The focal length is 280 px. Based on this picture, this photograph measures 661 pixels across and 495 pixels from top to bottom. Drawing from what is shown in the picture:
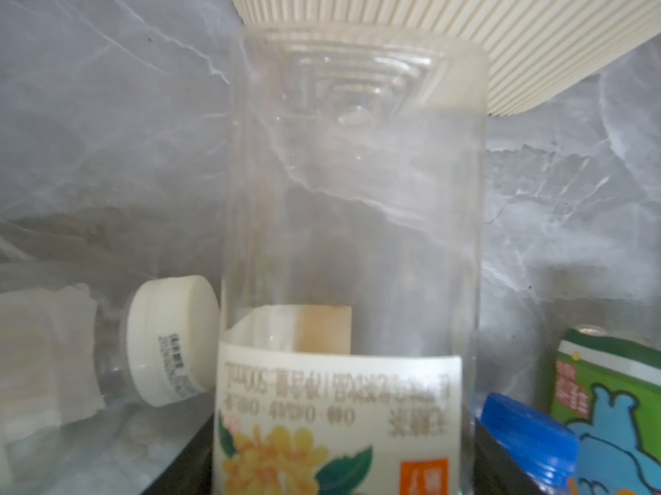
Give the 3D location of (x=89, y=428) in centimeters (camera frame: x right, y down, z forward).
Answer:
(-9.9, 7.0, 11.8)

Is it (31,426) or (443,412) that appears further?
(31,426)

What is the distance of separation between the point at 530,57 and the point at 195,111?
0.478 ft

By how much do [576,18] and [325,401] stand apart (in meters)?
0.133

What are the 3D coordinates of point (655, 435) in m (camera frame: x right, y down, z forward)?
(0.109, 0.060, 0.090)

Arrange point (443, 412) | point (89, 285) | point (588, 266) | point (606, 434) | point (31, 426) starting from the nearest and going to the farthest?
point (443, 412), point (31, 426), point (606, 434), point (89, 285), point (588, 266)

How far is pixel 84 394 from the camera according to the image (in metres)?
0.083

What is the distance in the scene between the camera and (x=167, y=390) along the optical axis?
0.287ft

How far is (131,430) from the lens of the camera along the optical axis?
120mm

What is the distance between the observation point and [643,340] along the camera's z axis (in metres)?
0.153

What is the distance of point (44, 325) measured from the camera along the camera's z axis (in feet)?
0.266

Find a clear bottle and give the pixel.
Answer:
[349,215]

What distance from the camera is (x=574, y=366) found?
11.3 centimetres

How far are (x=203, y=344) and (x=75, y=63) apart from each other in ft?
0.445

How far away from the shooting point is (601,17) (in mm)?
86

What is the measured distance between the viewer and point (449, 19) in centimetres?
9.4

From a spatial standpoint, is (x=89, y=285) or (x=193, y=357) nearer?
(x=193, y=357)

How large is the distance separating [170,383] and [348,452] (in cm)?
6.2
